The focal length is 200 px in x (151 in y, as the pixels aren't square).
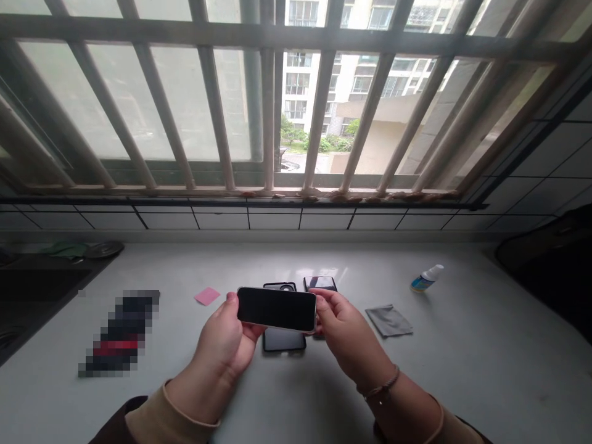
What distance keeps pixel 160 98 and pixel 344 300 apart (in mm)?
595

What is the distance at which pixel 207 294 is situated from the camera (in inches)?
16.99

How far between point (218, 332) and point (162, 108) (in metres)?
0.535

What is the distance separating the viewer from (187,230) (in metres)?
0.572

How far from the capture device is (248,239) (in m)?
0.597

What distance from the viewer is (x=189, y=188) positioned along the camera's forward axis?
0.492 meters

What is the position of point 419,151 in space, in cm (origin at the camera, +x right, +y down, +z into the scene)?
(41.6, -31.8, 70.6)

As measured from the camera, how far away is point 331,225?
61.3 centimetres

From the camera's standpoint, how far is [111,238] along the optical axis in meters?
0.551

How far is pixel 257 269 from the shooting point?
531mm

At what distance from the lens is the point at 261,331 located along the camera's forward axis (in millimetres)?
317

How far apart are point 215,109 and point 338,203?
393 mm

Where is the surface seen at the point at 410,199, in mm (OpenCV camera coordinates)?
(311, -81, 566)

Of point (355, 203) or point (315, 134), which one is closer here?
point (315, 134)

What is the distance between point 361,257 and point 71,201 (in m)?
0.830

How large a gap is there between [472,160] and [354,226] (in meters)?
0.352

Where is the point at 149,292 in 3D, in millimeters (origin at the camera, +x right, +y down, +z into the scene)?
(-330, 213, 420)

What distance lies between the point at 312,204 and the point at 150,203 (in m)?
0.432

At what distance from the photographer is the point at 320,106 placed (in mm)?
387
